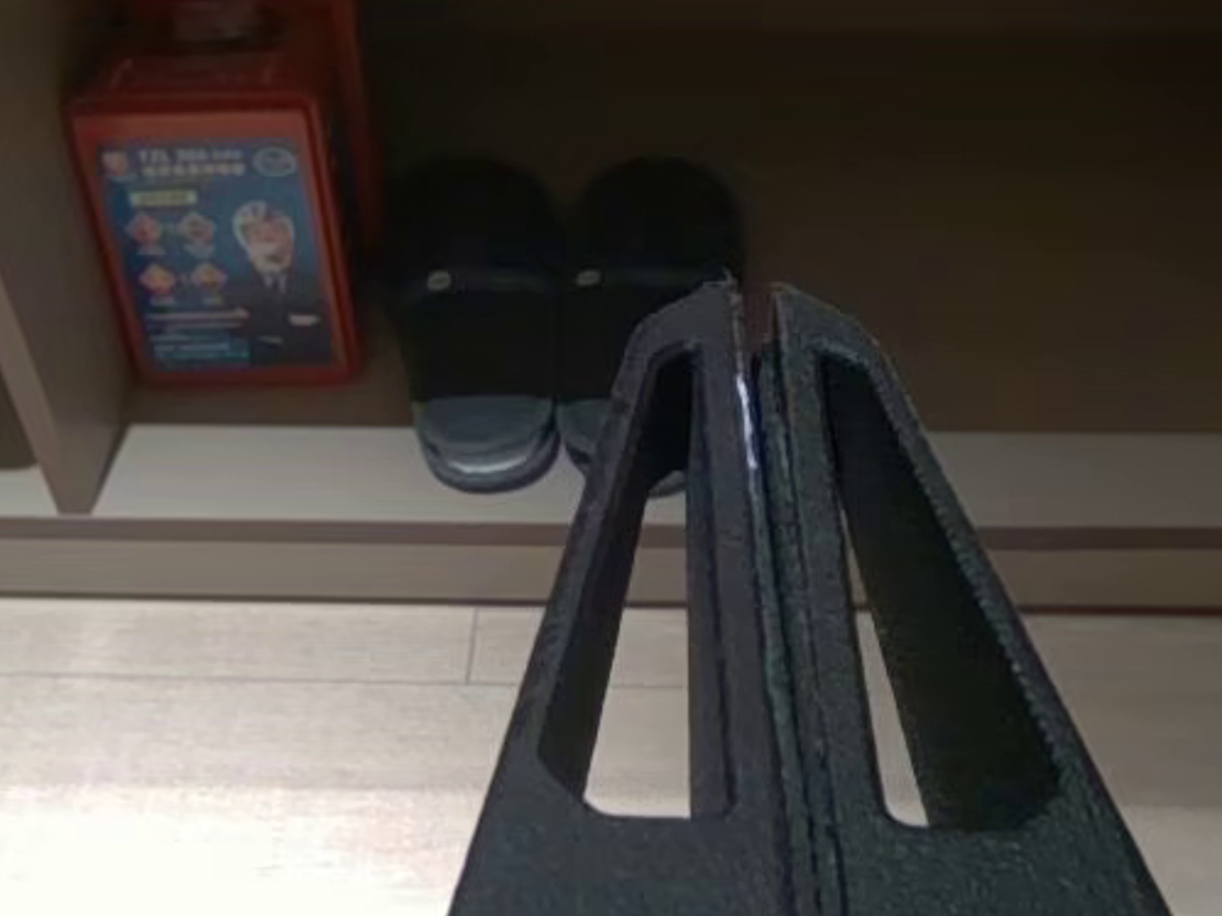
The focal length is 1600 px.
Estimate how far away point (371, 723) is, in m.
0.882
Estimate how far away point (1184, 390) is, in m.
0.948
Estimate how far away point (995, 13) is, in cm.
120.0
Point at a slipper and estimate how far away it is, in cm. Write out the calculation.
Position in the image: (468, 211)
Edge pixels: (397, 325), (557, 325)
Size in the image = 557 - 397 = 160 px
Real size ≈ 9.6 cm
Depth = focal length * real size / size in the image = 1600 * 9.6 / 160 = 96.0 cm
